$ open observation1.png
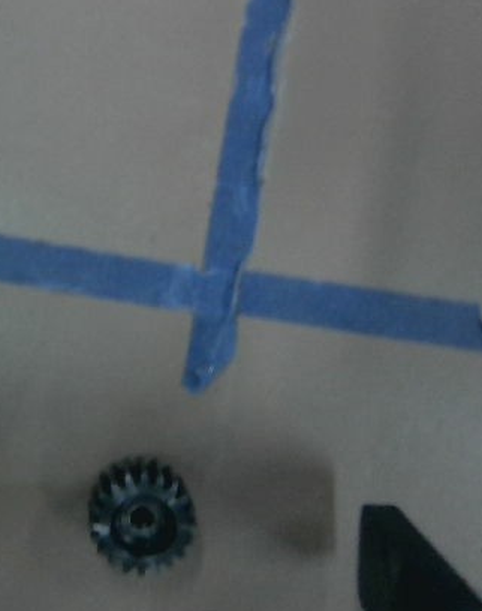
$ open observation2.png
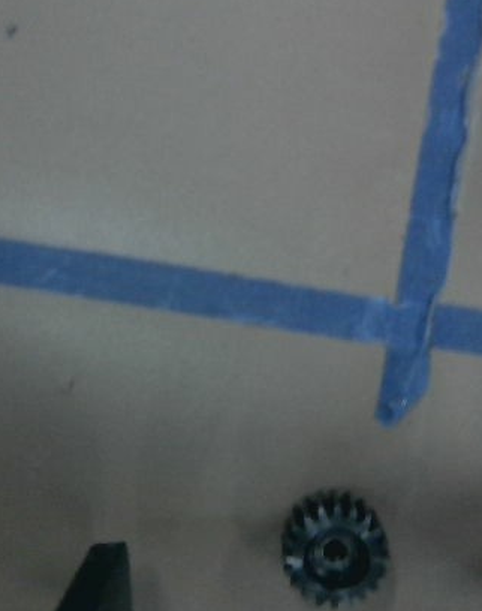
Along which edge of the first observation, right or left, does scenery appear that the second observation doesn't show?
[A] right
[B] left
A
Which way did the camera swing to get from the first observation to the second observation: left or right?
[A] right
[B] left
B
